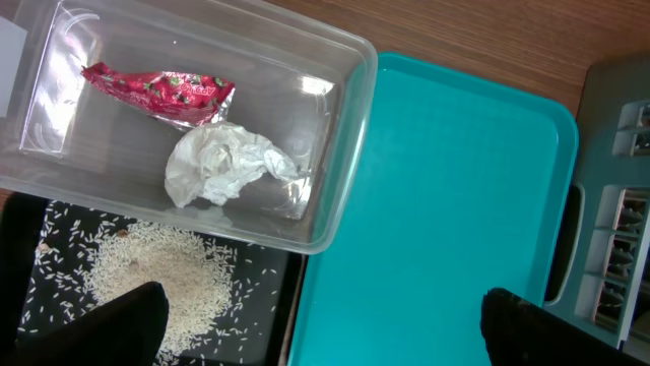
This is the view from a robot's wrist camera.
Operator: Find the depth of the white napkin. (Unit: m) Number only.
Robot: 0.324
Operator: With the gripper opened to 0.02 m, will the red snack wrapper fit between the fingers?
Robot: no
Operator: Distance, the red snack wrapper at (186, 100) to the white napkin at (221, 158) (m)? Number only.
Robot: 0.069
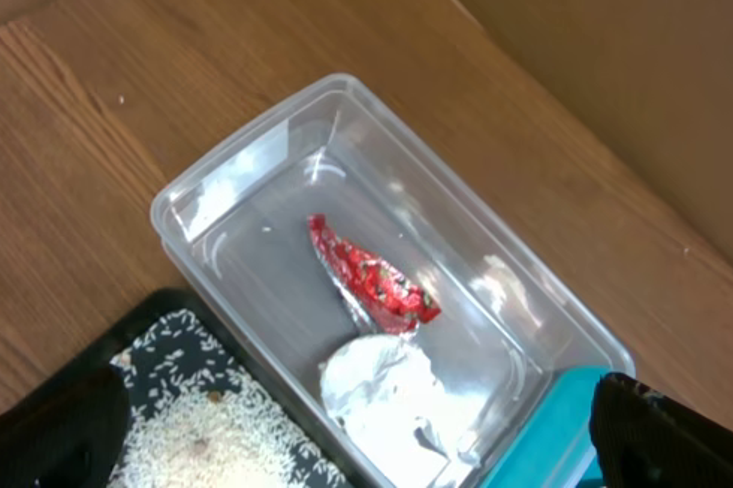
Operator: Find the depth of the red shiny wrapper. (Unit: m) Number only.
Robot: 0.402
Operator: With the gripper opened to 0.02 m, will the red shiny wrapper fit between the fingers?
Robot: no
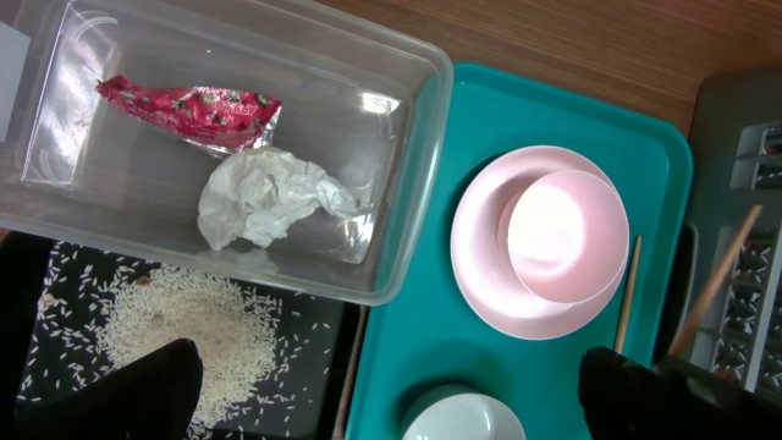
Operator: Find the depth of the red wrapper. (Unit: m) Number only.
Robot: 0.321
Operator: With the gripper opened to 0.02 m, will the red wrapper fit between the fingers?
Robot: no
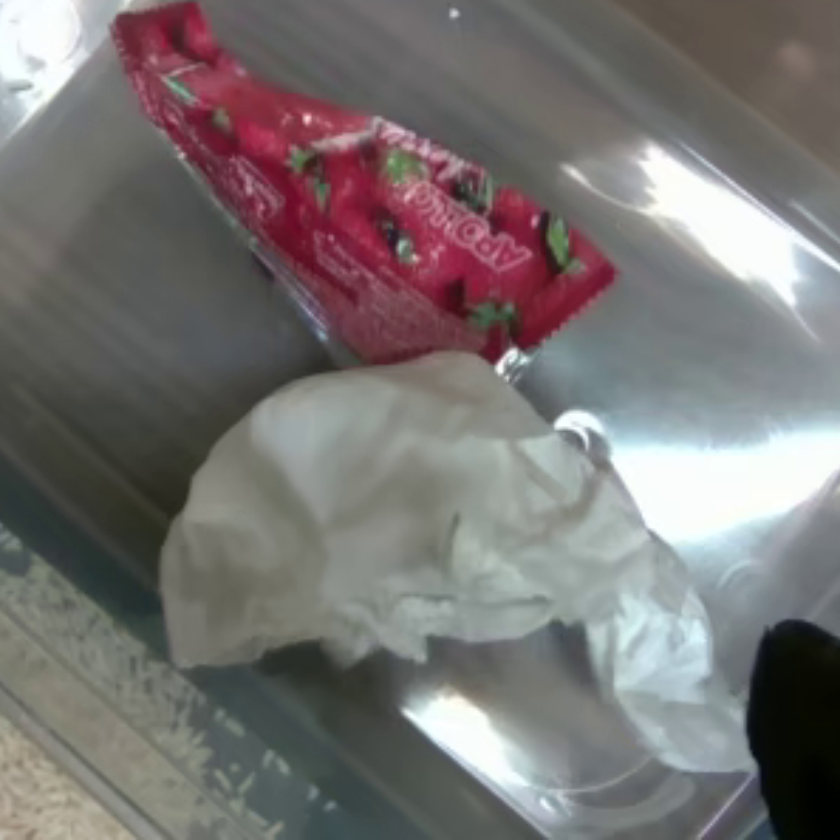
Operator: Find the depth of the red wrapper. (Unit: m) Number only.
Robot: 0.218
